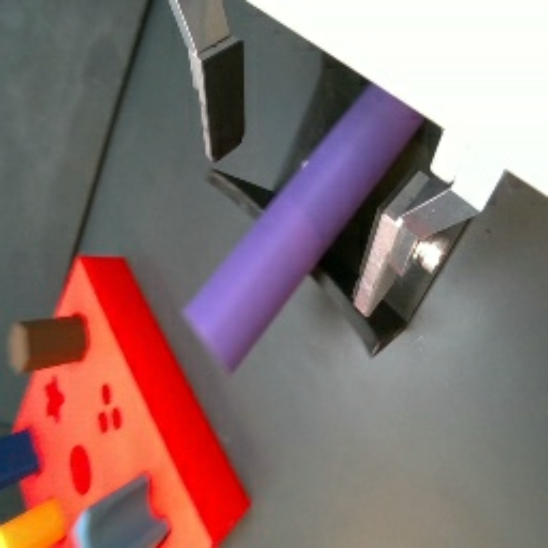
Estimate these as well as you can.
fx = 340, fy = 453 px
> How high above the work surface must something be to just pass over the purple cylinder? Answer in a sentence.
It reaches 11.7 cm.
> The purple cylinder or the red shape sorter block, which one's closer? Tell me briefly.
The purple cylinder.
